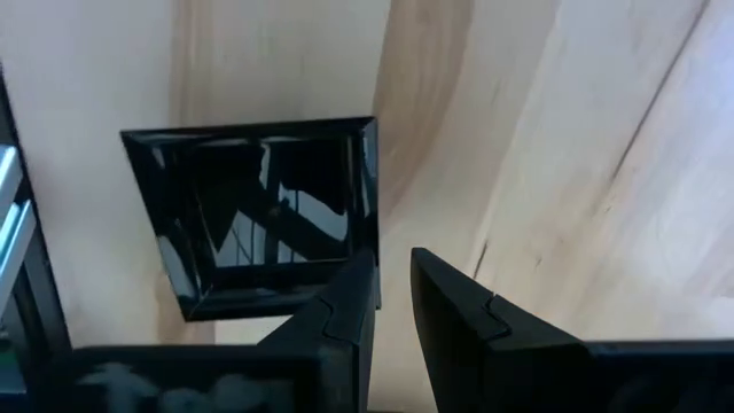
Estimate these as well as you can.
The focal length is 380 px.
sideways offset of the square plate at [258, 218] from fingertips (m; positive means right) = -0.042
